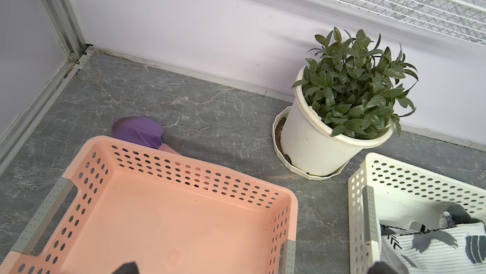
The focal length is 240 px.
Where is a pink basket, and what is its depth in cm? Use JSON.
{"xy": [182, 161], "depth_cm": 33.4}
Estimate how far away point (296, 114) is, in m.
0.385
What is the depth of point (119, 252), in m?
0.326
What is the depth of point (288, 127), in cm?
42.8
